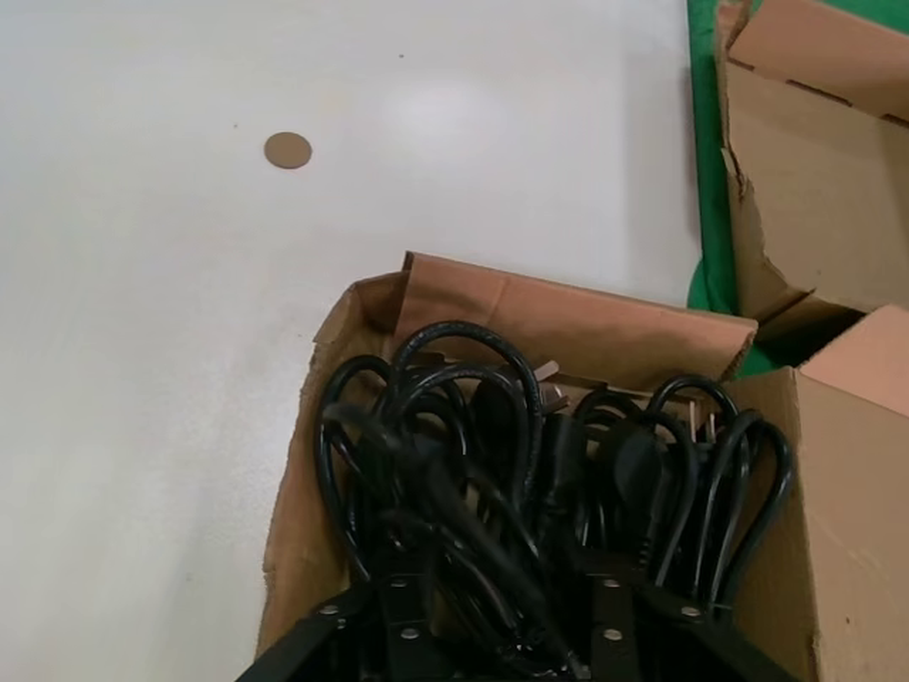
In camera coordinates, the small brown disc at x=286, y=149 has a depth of 31.8 cm.
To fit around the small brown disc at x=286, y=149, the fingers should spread 2.7 cm.
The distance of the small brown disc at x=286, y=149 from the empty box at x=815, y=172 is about 36.6 cm.
